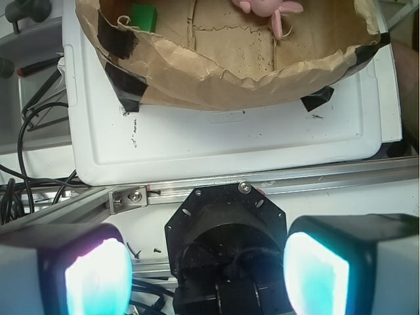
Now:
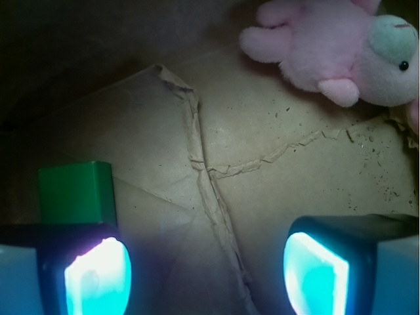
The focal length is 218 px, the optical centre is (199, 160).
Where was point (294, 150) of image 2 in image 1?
[227, 29]
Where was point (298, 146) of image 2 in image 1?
[229, 27]
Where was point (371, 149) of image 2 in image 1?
[258, 38]
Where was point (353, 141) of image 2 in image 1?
[251, 32]
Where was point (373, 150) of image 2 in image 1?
[259, 39]
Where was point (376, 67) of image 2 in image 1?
out of view
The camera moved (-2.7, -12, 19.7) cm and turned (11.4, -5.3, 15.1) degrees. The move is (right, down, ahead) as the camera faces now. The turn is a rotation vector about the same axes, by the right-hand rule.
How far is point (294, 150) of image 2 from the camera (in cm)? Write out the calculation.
Same point in image 1: (227, 29)
Lens distortion: small
Corrected for the turn = (227, 29) rotated by (-11.4, 5.3, -15.1) degrees = (217, 76)
Parallax in x = 217 - 294 = -77 px
Pixels from centre = 217 - 199 = 18 px
Depth = (focal length * move right - pixels from centre * move ahead) / parallax = (218 * (-2.7) - 18 * 19.7) / (-77) = (-588.6 - 354.6) / (-77) = -943.2 / (-77) = 12.2 cm
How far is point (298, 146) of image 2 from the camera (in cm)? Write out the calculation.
Same point in image 1: (229, 27)
Lens distortion: small
Corrected for the turn = (229, 27) rotated by (-11.4, 5.3, -15.1) degrees = (218, 74)
Parallax in x = 218 - 298 = -80 px
Pixels from centre = 218 - 199 = 19 px
Depth = (focal length * move right - pixels from centre * move ahead) / parallax = (218 * (-2.7) - 19 * 19.7) / (-80) = (-588.6 - 374.3) / (-80) = -962.9 / (-80) = 12.0 cm
